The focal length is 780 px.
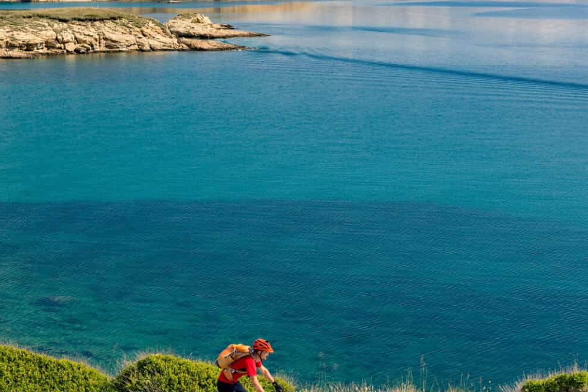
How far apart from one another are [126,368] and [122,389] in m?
0.43

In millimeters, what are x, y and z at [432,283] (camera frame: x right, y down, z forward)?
(3985, 2499, 22356)

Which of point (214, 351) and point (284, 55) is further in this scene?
point (284, 55)

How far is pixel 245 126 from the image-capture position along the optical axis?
45658mm

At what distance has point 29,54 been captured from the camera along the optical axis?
77.0m

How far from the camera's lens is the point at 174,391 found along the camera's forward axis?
548 inches

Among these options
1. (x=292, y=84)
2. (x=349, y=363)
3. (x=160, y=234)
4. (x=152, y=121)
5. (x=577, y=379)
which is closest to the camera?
(x=577, y=379)

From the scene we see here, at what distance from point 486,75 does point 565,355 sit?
46.9m

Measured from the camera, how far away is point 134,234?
27.2m

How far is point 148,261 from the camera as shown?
24.8m

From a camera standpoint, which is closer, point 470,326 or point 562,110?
point 470,326

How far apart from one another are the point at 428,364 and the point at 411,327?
5.92ft

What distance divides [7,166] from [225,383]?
1092 inches

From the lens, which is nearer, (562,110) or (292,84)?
(562,110)

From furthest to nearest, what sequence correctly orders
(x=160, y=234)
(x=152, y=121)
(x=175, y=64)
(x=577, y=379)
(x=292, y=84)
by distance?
(x=175, y=64) → (x=292, y=84) → (x=152, y=121) → (x=160, y=234) → (x=577, y=379)

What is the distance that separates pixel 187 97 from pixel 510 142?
24.9 meters

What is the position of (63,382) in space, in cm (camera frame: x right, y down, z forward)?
(-413, 334, 1434)

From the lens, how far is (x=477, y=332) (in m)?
19.5

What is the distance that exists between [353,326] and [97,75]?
51.7 meters

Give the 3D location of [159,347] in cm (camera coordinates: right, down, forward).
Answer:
(-329, 370, 1942)

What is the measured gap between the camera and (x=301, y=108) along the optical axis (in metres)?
50.9

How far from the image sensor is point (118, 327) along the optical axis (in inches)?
807

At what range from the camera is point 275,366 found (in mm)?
18400
